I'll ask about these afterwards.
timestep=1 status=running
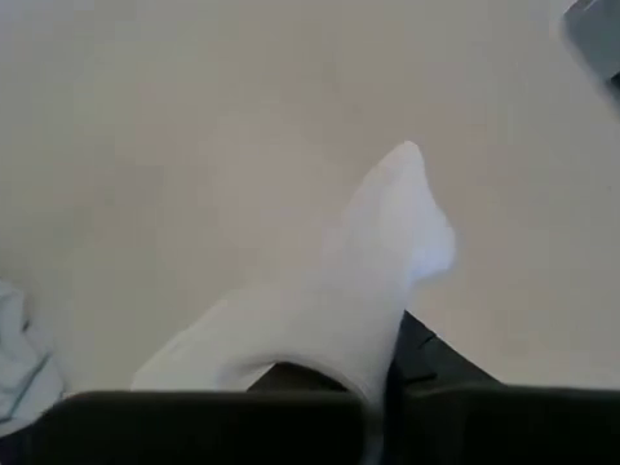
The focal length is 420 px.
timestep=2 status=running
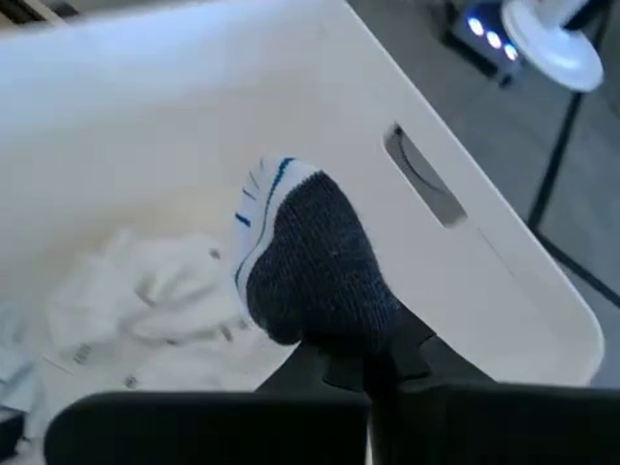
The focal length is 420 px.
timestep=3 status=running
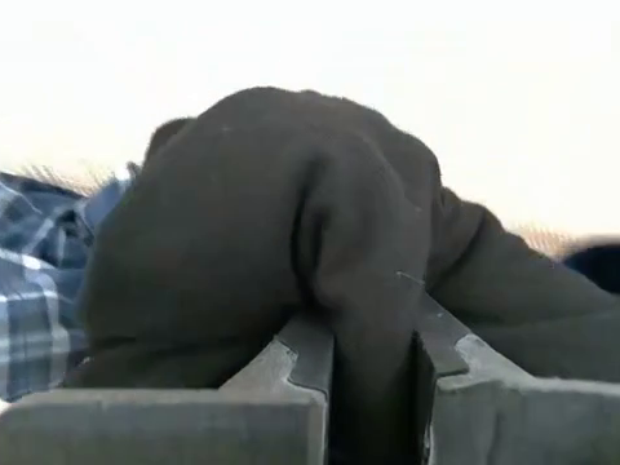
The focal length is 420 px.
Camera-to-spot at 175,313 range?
9.6 centimetres
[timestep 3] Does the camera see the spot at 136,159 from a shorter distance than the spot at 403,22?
Yes
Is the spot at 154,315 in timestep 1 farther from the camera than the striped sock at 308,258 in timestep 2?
Yes
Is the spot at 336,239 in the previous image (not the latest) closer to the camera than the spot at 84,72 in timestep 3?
Yes
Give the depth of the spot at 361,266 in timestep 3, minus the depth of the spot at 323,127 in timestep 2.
-25.8 centimetres
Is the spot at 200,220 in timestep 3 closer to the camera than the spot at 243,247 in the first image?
Yes
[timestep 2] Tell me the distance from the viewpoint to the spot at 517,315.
28.0 centimetres
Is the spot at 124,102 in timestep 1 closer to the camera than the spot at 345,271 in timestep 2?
No
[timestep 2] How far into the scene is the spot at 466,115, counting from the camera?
183.7 centimetres
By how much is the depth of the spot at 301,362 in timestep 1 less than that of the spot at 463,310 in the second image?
24.7 centimetres
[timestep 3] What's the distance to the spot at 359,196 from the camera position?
8.3 centimetres
